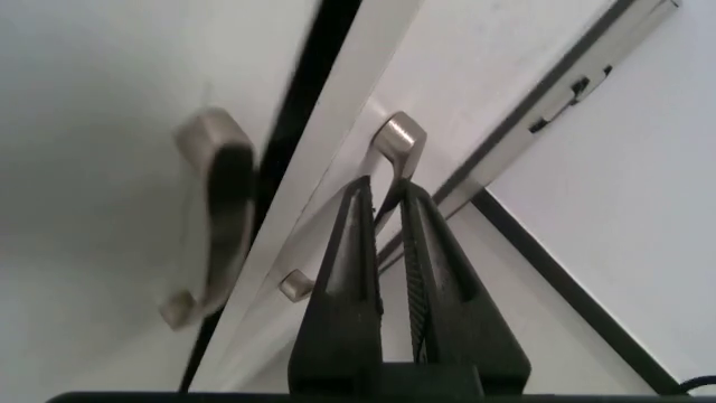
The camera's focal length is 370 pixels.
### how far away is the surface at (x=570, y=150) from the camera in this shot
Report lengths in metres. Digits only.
0.824

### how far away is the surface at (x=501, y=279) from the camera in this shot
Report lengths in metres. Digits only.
0.922

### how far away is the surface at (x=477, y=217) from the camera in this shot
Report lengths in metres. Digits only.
0.997

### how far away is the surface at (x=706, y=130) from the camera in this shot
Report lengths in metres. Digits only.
0.671

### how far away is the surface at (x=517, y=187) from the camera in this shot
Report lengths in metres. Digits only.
0.930

